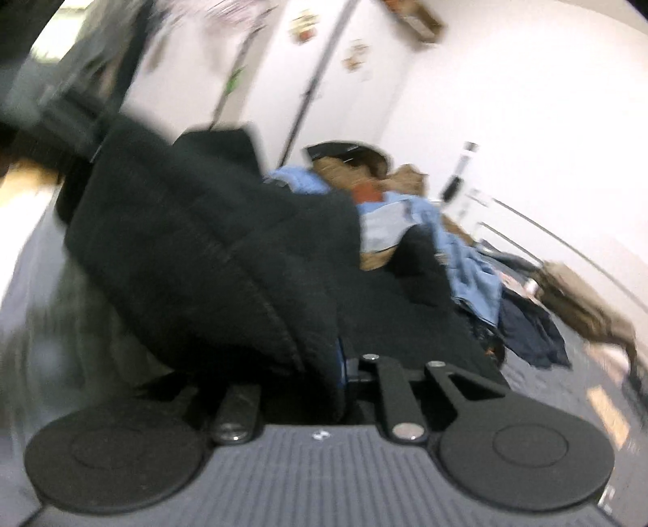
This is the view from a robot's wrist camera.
(1) Figure out whether the spot at pixel (229,102) or the spot at pixel (523,131) is nearer the camera.
Solution: Of the two, the spot at pixel (523,131) and the spot at pixel (229,102), the one nearest the camera is the spot at pixel (523,131).
(2) Please compare the spot at pixel (398,133) and the spot at pixel (532,92) and say which is nearer to the camera.
Solution: Between the spot at pixel (398,133) and the spot at pixel (532,92), the one more in the foreground is the spot at pixel (532,92).
(3) Depth of the spot at pixel (198,61) from the viewer?
Solution: Seen from the camera, the spot at pixel (198,61) lies at a depth of 5.1 ft.
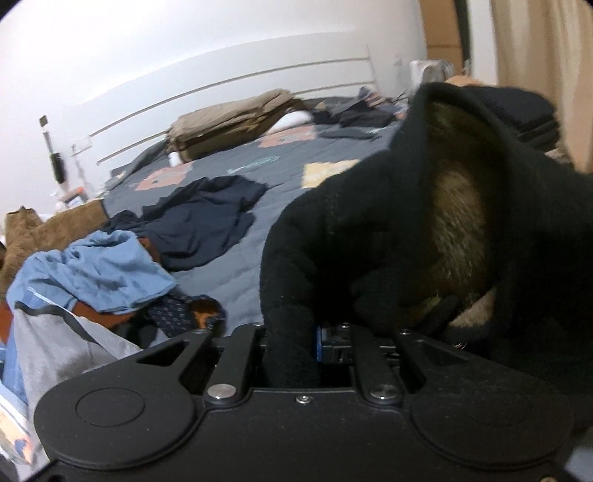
(4) Figure out whether the spot at pixel (247,289) or the spot at pixel (297,393) is nearer the camera.
Solution: Of the two, the spot at pixel (297,393) and the spot at pixel (247,289), the one nearest the camera is the spot at pixel (297,393).
(5) Please compare the spot at pixel (119,103) and the spot at pixel (131,261) and say which is nearer to the camera.
Solution: Between the spot at pixel (119,103) and the spot at pixel (131,261), the one more in the foreground is the spot at pixel (131,261).
(6) Depth of the spot at pixel (516,108) from the viewer?
Solution: Seen from the camera, the spot at pixel (516,108) lies at a depth of 1.4 ft.
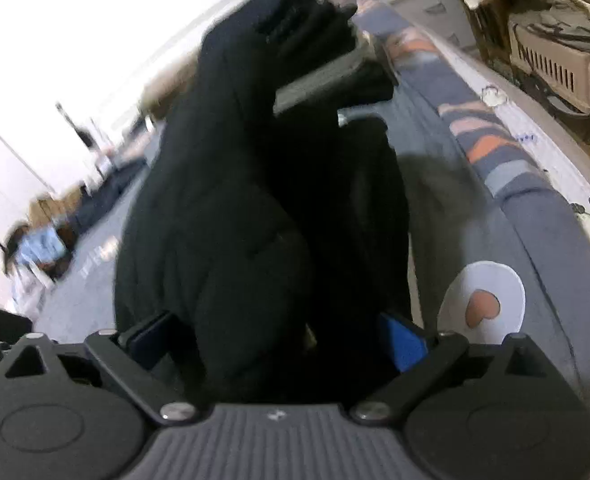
(7) Figure out whether the spot at pixel (440,365) or the spot at pixel (46,255) is nearer the camera.
Solution: Of the two, the spot at pixel (46,255) and the spot at pixel (440,365), the one nearest the camera is the spot at pixel (440,365).
(8) Please compare the spot at pixel (111,373) and the spot at pixel (539,303) and say which is nearer to the camera.
Solution: Between the spot at pixel (111,373) and the spot at pixel (539,303), the one more in the foreground is the spot at pixel (111,373).
(9) Depth of the spot at pixel (101,267) from the viewer?
Solution: Seen from the camera, the spot at pixel (101,267) lies at a depth of 2.1 ft.
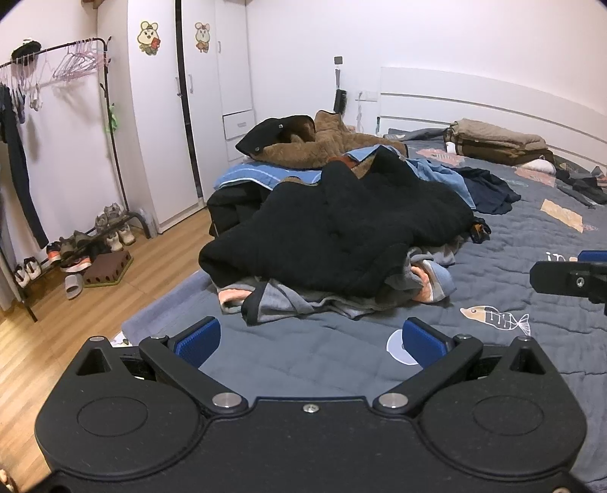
(10) Figure out whether the spot at pixel (345,204) or the spot at pixel (441,126) is nearer the camera.
Solution: Of the two, the spot at pixel (441,126) and the spot at pixel (345,204), the one nearest the camera is the spot at pixel (345,204).
(11) Please compare the spot at pixel (199,162) and the spot at pixel (273,164) and say which is nearer to the camera.
Solution: Between the spot at pixel (199,162) and the spot at pixel (273,164), the one more in the foreground is the spot at pixel (273,164).
(12) Depth of the spot at pixel (108,152) from the viewer?
Solution: Seen from the camera, the spot at pixel (108,152) lies at a depth of 5.0 ft.
